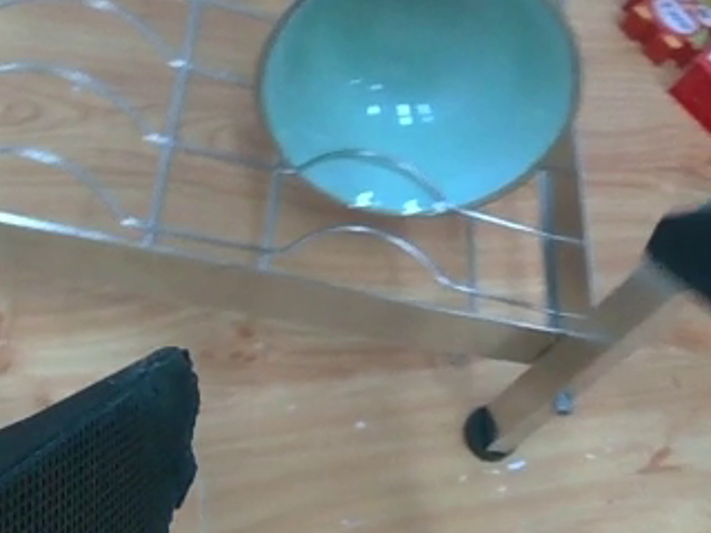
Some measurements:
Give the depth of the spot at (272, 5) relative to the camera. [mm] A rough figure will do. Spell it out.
four hundred seventy-eight millimetres
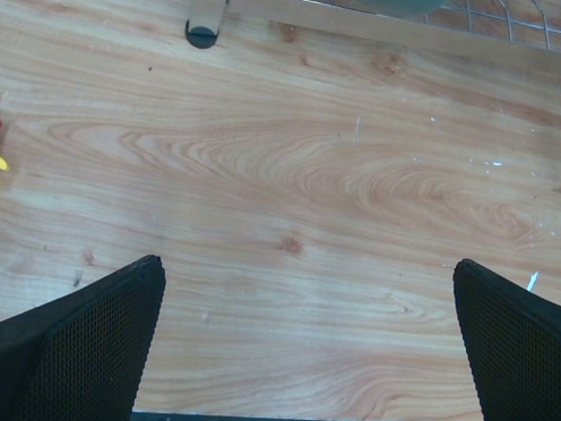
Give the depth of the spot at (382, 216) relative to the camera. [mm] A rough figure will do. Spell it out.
three hundred sixty-eight millimetres
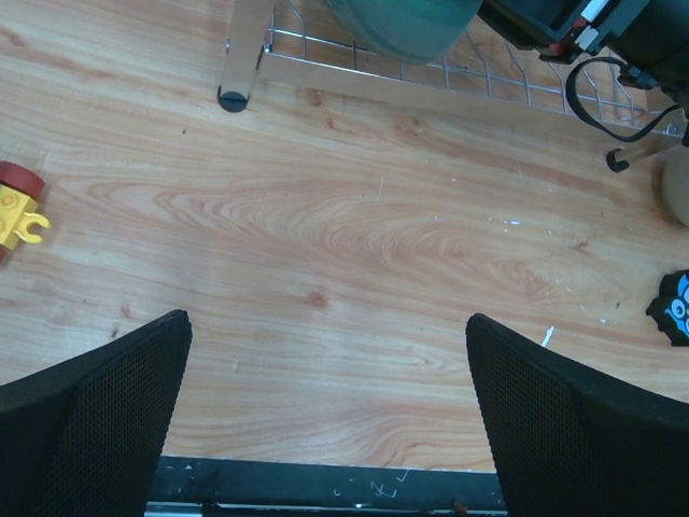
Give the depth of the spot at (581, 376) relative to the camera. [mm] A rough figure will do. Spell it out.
ninety-four millimetres
